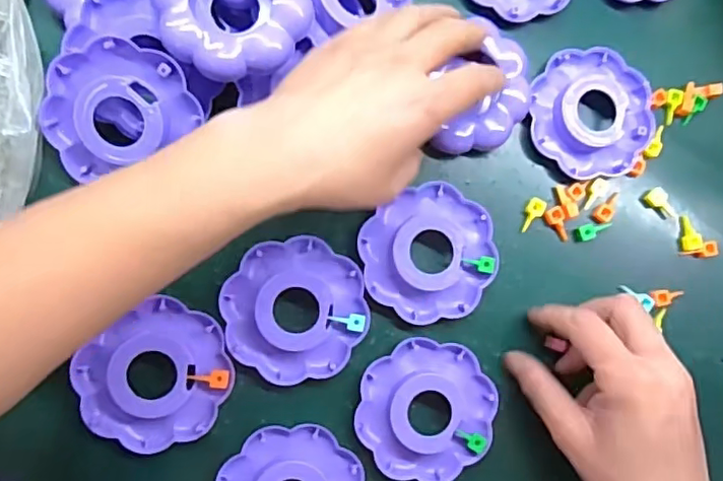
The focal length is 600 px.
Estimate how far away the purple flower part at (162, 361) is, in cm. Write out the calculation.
Endpoints: (68, 375), (234, 375)
Actual span ≈ 9.5 cm
Apparent span = 234 - 68 = 166 px
Depth = focal length × actual span / apparent span = 600 × 9.5 / 166 = 34.3 cm
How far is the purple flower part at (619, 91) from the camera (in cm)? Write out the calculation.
Endpoints: (592, 47), (592, 179)
Actual span ≈ 8.7 cm
Apparent span = 179 - 47 = 132 px
Depth = focal length × actual span / apparent span = 600 × 8.7 / 132 = 39.5 cm
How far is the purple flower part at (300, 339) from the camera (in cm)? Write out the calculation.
Endpoints: (218, 309), (368, 309)
Actual span ≈ 9.0 cm
Apparent span = 368 - 218 = 150 px
Depth = focal length × actual span / apparent span = 600 × 9.0 / 150 = 36.0 cm
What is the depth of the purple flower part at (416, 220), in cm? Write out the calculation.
Endpoints: (427, 182), (427, 325)
Actual span ≈ 8.9 cm
Apparent span = 325 - 182 = 143 px
Depth = focal length × actual span / apparent span = 600 × 8.9 / 143 = 37.3 cm
